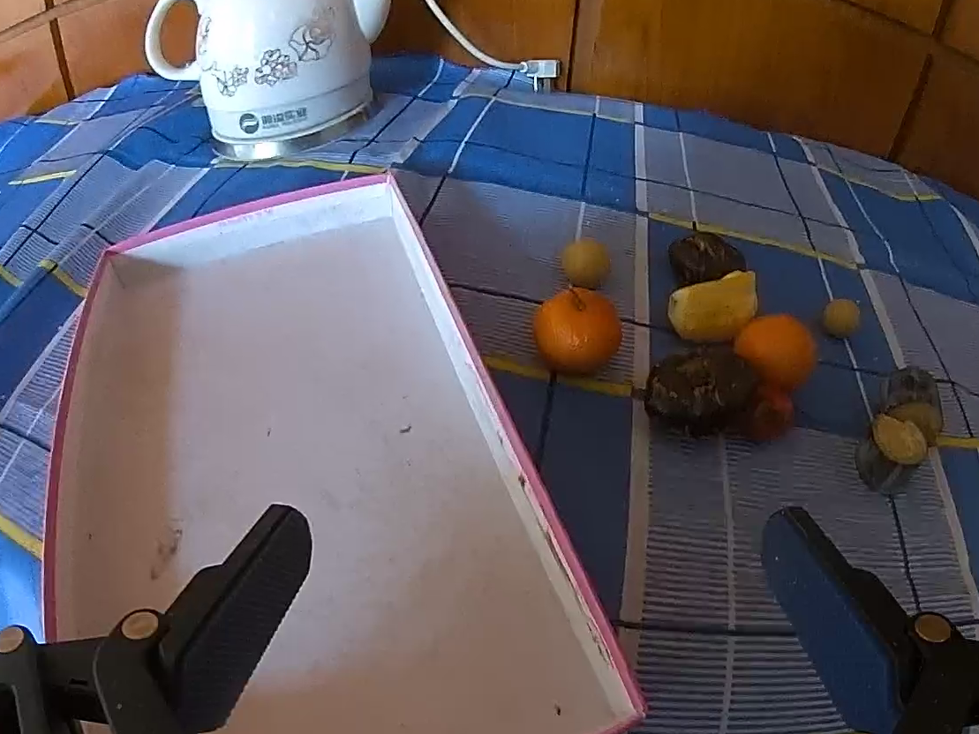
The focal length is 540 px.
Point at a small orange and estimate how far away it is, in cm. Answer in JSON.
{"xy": [576, 325], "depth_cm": 23.3}
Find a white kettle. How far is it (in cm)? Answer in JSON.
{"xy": [286, 31], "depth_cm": 31.8}
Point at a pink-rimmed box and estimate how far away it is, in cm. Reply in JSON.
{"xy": [282, 349], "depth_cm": 24.2}
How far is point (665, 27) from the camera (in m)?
0.468
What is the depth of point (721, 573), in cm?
18.8
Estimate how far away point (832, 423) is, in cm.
24.8
